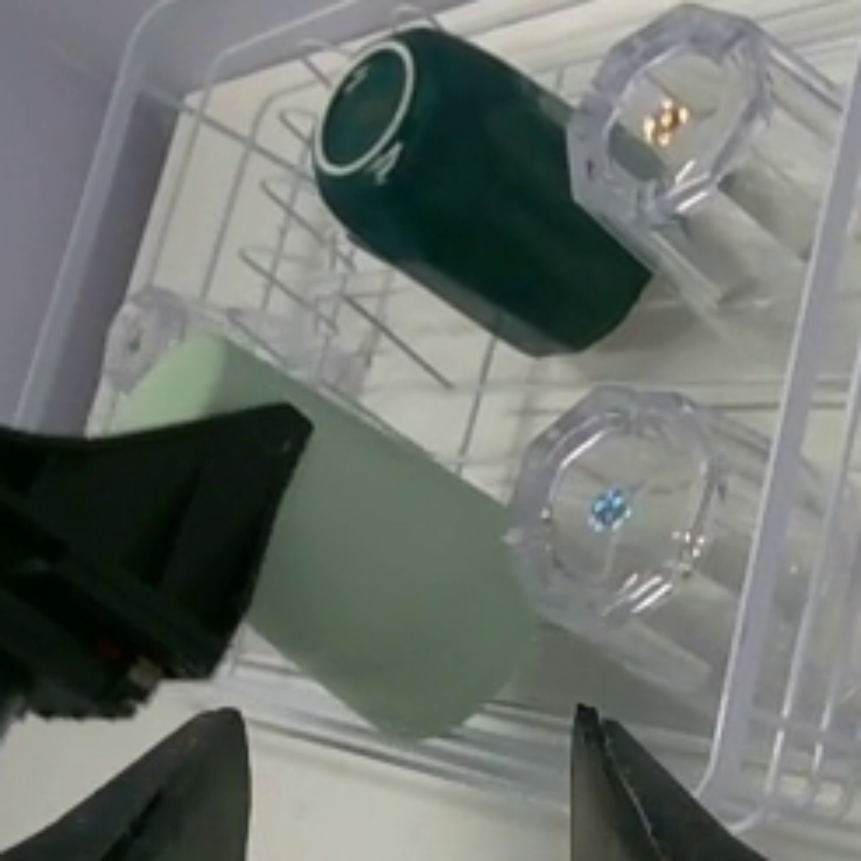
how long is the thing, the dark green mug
4.9 inches.

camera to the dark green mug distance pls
Somewhere near 16.9 inches.

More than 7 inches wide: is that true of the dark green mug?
No

